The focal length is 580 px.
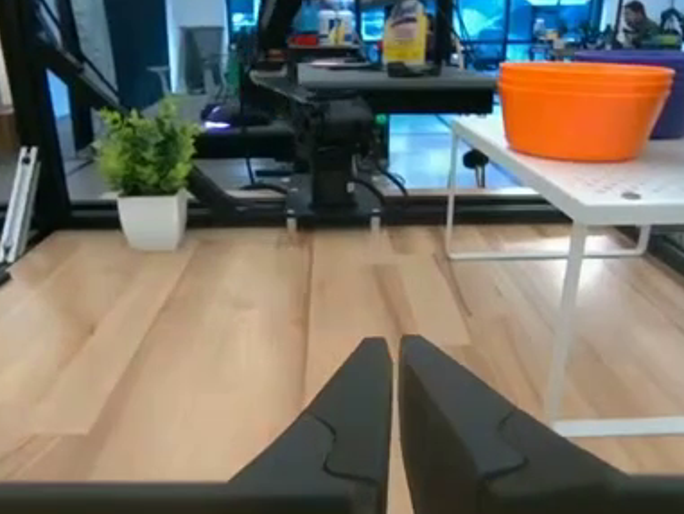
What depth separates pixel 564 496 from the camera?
4.7 cm

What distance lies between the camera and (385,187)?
2.638 feet

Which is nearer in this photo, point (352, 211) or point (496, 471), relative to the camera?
point (496, 471)

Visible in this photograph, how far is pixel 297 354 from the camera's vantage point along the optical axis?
1.508 feet

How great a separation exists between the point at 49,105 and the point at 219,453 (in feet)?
1.741

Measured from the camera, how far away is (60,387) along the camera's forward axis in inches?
16.47

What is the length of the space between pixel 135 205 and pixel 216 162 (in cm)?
46.3

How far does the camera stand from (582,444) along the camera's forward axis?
36.0cm

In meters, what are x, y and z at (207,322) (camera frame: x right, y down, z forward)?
(-0.118, 0.058, 0.511)

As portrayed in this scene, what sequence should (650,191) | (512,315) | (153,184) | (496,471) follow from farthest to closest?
(153,184)
(512,315)
(650,191)
(496,471)

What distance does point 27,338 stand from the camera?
1.594 feet

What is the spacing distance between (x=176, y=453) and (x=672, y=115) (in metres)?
0.458

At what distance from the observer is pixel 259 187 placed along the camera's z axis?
89.3cm

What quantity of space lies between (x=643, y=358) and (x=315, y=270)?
318 millimetres

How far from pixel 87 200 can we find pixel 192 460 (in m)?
0.529

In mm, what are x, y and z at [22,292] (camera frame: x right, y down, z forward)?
(-314, 34, 570)

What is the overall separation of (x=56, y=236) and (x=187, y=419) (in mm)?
442

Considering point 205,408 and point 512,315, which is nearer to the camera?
point 205,408

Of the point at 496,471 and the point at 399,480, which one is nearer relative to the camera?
the point at 496,471

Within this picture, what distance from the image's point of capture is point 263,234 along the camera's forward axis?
722mm

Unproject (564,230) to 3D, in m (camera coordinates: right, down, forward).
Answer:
(0.278, -0.032, 0.730)

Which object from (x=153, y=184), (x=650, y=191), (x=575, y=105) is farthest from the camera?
(x=153, y=184)

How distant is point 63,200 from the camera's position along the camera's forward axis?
734mm
